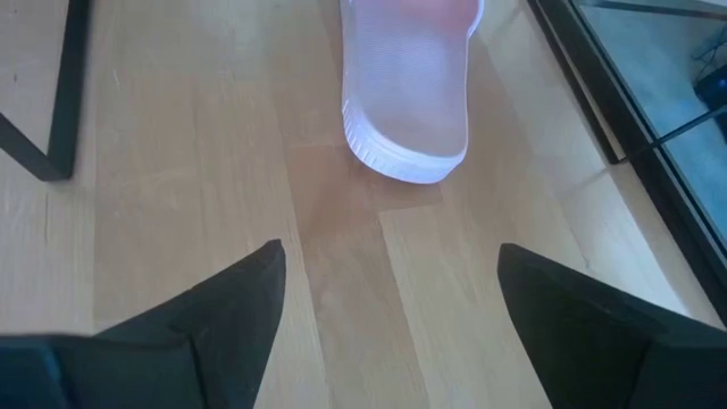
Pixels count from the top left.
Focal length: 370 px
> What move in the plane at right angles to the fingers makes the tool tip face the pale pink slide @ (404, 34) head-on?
Right by 0.7 inches, up by 2.9 inches.
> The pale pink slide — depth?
About 10.3 inches.
